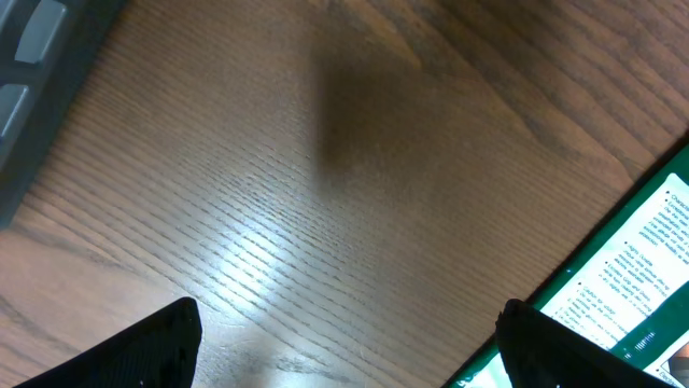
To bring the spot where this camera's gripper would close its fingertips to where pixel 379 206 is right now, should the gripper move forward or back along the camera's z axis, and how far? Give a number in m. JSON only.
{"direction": "forward", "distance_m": 0.101}

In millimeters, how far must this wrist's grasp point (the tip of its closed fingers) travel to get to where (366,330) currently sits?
123

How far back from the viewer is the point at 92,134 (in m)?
0.187

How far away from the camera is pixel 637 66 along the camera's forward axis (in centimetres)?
18.7

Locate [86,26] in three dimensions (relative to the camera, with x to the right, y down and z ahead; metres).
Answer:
(-0.117, -0.076, 0.155)

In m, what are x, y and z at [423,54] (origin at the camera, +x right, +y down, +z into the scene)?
(0.040, -0.074, 0.183)

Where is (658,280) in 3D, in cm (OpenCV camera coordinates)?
(17.5, 4.8, 19.5)

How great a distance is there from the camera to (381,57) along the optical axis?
0.600ft

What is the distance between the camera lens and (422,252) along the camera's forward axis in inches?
7.92

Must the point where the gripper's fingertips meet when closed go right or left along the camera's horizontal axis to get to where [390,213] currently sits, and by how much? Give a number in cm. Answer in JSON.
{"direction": "right", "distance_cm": 2.5}

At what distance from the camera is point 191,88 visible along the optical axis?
0.184m

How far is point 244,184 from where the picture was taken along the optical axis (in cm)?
19.3

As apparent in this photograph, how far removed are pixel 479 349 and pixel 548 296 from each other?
0.051 meters

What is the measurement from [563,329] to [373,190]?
0.423ft

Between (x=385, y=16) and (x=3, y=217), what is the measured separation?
0.752 feet

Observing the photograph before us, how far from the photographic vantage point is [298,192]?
0.637 feet

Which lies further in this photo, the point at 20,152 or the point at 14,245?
the point at 14,245

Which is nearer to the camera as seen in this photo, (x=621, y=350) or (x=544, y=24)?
(x=544, y=24)

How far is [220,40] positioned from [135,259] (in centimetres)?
13.1

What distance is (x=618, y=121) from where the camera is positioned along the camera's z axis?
0.191 meters

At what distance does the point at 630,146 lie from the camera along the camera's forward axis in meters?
0.193

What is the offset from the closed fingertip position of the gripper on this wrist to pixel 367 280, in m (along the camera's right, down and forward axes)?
(0.013, 0.016, 0.108)

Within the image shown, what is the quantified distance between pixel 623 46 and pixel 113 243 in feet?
0.986

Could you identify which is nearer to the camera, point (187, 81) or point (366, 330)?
point (187, 81)

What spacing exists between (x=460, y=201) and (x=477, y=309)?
68 mm
